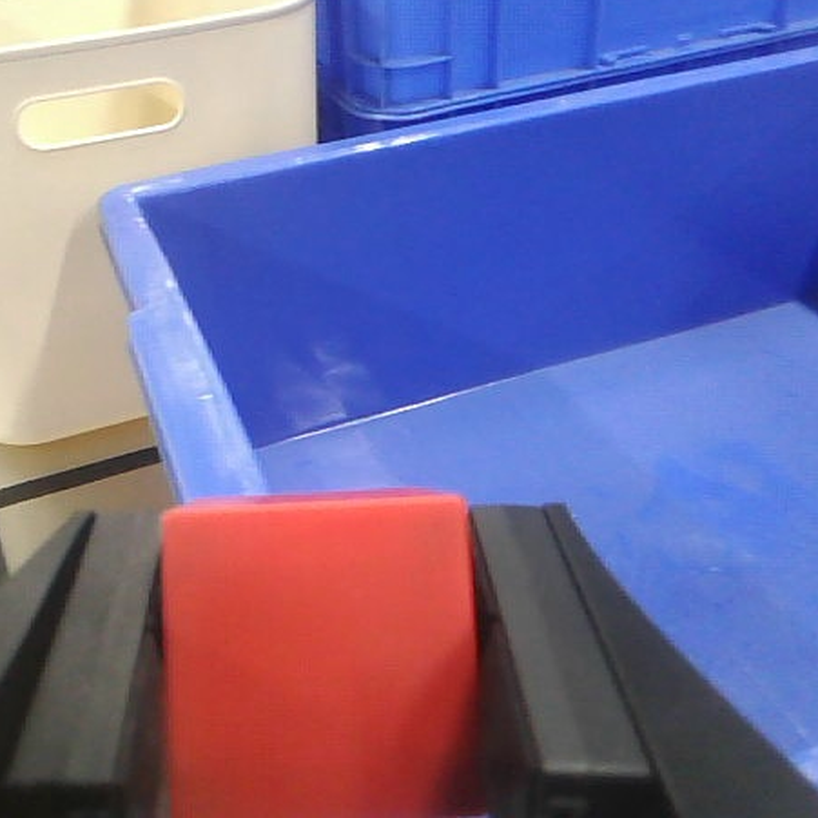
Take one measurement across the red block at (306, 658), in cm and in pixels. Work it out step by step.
True size ≈ 3.2 cm
Edges: (166, 663), (476, 653)
Size in pixels = √((476 - 166)² + (663 - 653)²) = 310 px
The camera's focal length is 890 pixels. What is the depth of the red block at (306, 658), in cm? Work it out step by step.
Depth = focal length · true size / size in pixels = 890 · 3.2 / 310 = 9.2 cm
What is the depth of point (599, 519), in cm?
45.0
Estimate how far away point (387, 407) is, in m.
0.529
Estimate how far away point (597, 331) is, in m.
0.552
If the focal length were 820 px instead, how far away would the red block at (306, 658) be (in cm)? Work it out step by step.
Depth = focal length · true size / size in pixels = 820 · 3.2 / 310 = 8.5 cm
